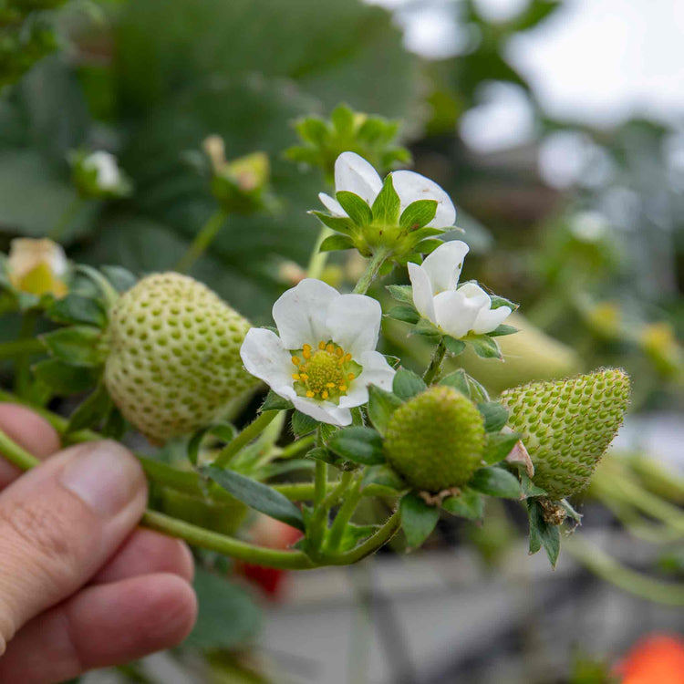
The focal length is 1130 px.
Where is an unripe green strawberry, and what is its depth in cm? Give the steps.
Location: (173, 357)
Opposite edges: (173, 273), (175, 435)
Apparent size = √((175 − 173)² + (435 − 273)²) = 162 px
True size ≈ 3.2 cm
Depth = focal length × true size ÷ apparent size = 1130 × 3.2 ÷ 162 = 22.3 cm
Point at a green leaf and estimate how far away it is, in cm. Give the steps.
Location: (256, 495)
Opposite edges: (202, 467), (303, 521)
Apparent size = √((303 − 202)² + (521 − 467)²) = 115 px
True size ≈ 2.0 cm
Depth = focal length × true size ÷ apparent size = 1130 × 2.0 ÷ 115 = 19.7 cm
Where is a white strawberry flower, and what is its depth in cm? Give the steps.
Location: (320, 351)
Opposite edges: (253, 327), (389, 388)
Apparent size = √((389 − 253)² + (388 − 327)²) = 149 px
True size ≈ 2.5 cm
Depth = focal length × true size ÷ apparent size = 1130 × 2.5 ÷ 149 = 19.0 cm
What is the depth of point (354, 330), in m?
0.19
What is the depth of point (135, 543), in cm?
24.7
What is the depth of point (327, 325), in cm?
19.0
